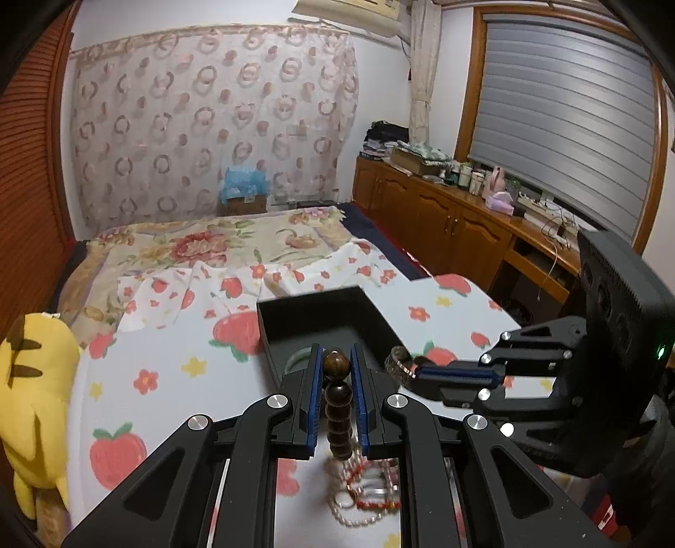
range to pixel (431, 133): 1.795 m
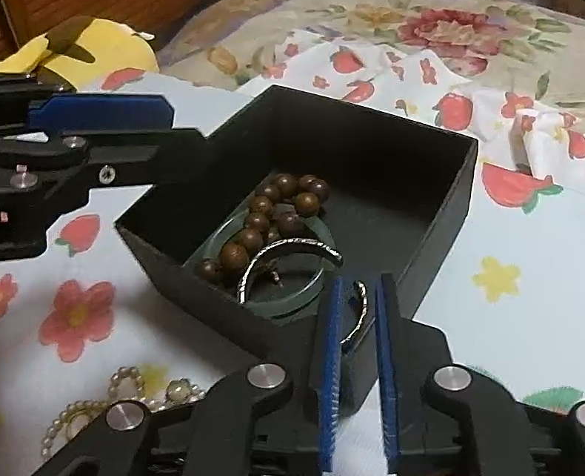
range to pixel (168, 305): 0.241 m
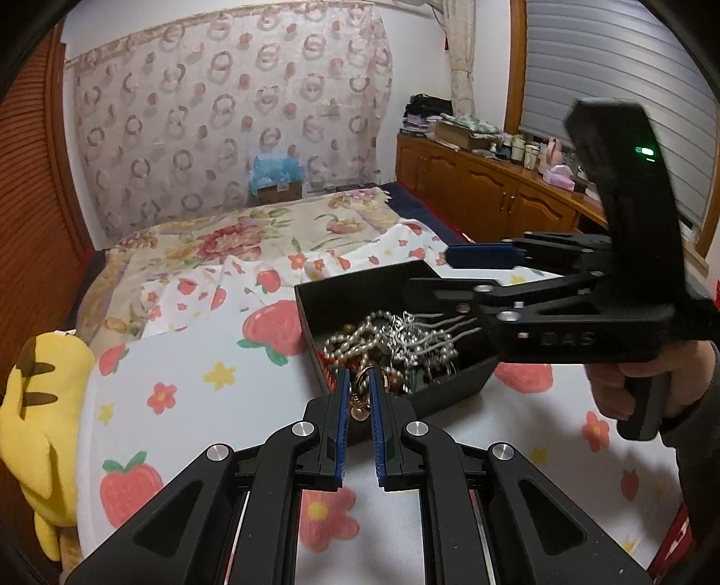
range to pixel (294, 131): 1.618 m
